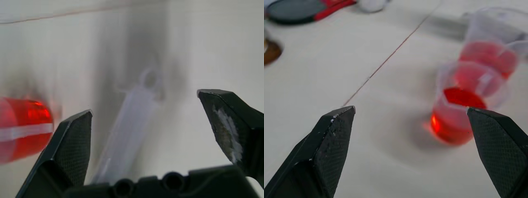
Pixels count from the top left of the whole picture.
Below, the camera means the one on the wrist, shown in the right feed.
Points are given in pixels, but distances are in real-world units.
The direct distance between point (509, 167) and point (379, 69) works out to 27 cm.
